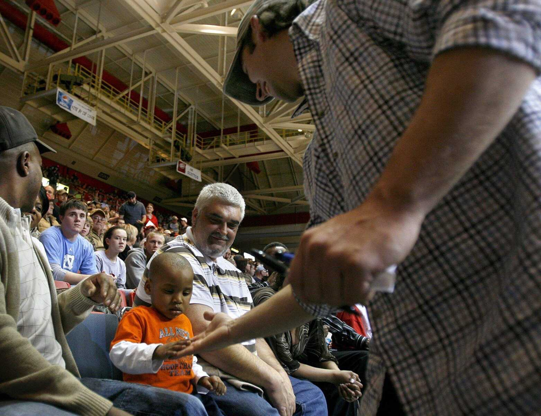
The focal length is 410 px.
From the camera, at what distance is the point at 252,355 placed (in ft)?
6.79

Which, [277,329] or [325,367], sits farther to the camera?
[325,367]

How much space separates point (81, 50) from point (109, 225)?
14.9 feet

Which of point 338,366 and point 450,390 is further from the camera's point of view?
point 338,366

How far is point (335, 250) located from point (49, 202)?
6170 millimetres

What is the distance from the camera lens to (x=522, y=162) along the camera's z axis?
57cm

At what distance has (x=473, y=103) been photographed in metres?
0.52

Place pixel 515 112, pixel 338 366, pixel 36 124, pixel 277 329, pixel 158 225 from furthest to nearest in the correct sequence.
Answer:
1. pixel 158 225
2. pixel 36 124
3. pixel 338 366
4. pixel 277 329
5. pixel 515 112

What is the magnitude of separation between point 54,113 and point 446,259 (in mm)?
12579

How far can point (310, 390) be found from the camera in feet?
8.19

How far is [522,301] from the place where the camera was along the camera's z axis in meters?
0.54

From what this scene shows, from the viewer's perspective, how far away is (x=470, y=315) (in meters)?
0.62

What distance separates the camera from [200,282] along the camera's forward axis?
2.18 metres

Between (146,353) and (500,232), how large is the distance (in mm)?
1415

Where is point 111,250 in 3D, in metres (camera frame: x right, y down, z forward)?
(-2.04, 0.54, 5.27)

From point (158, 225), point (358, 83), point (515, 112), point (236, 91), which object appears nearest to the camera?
point (515, 112)

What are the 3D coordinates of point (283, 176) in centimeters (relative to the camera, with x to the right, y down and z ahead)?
(59, -143, 1870)

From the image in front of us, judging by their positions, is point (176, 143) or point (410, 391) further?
point (176, 143)

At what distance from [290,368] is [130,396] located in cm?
125

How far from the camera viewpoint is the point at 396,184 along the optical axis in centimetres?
56

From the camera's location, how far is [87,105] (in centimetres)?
1006

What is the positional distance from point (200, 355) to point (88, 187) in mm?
14465

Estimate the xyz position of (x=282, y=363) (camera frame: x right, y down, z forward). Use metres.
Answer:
(0.08, 0.97, 2.57)
